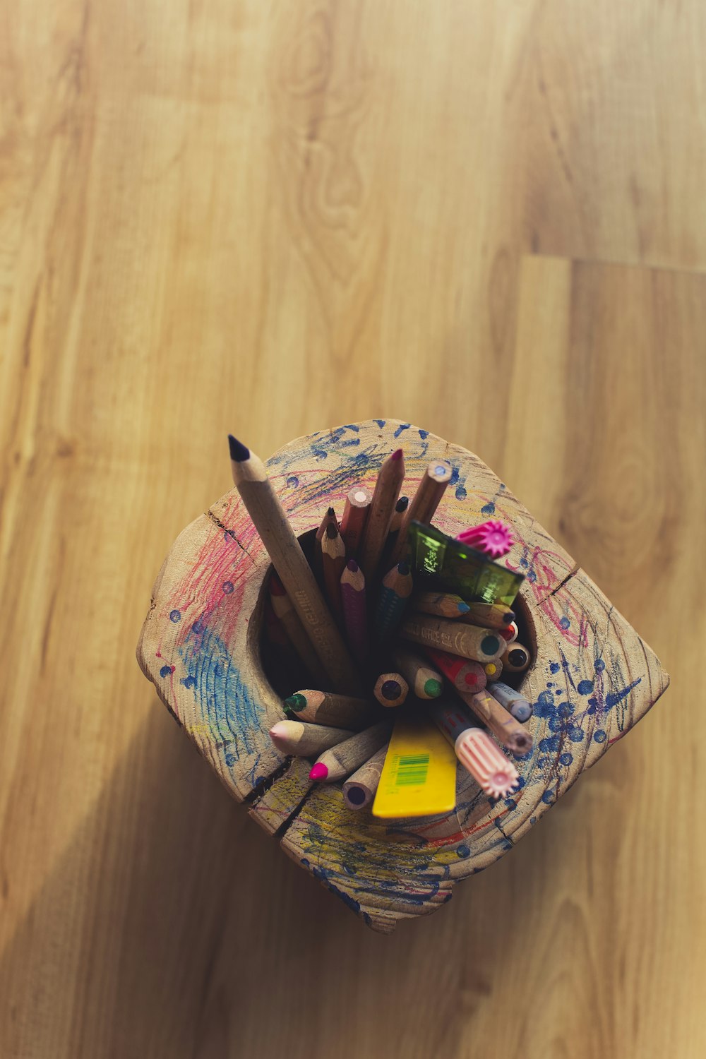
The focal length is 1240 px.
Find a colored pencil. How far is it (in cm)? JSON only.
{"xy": [292, 565], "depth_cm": 37.1}
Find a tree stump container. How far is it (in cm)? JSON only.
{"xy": [243, 699], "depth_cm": 39.1}
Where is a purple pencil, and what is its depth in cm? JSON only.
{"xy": [354, 610], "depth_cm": 38.7}
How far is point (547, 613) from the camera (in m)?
0.400
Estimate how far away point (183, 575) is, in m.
0.401
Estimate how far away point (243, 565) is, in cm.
40.2
